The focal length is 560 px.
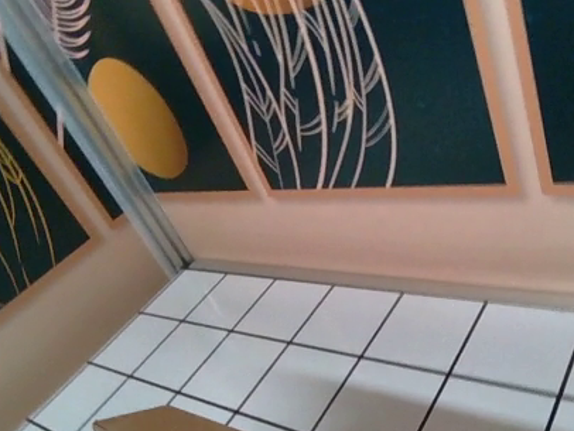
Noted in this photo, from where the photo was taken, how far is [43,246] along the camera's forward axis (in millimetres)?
807

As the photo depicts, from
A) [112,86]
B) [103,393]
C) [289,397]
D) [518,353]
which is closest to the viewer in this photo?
[518,353]

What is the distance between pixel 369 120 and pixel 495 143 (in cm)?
12.8

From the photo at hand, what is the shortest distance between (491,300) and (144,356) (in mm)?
443

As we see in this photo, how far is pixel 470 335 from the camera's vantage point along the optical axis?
519 mm

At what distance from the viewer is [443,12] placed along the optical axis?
0.450 meters

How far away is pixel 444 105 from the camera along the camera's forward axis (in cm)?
49.7

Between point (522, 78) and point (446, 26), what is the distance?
7.4cm

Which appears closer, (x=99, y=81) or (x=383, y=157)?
(x=383, y=157)

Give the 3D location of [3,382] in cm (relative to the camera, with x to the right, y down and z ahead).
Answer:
(-37.3, 22.1, 75.2)

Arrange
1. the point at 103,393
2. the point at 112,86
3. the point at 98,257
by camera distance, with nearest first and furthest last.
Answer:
the point at 103,393 → the point at 112,86 → the point at 98,257

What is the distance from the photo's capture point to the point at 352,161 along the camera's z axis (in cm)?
60.5

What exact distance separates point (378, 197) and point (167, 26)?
300mm

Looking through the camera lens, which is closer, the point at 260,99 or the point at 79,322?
the point at 260,99

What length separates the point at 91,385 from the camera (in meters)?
0.728

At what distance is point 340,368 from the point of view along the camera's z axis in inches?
22.00

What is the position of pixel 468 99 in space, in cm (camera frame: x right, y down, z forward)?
(15.7, -10.0, 48.0)

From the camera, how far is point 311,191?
67.2 centimetres

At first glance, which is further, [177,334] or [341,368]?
[177,334]

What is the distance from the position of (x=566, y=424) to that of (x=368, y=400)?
0.578 feet

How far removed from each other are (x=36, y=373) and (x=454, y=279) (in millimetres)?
579

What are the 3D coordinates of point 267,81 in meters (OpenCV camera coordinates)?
(-0.018, -0.140, 0.610)

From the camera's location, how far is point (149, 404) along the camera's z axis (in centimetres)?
64.2
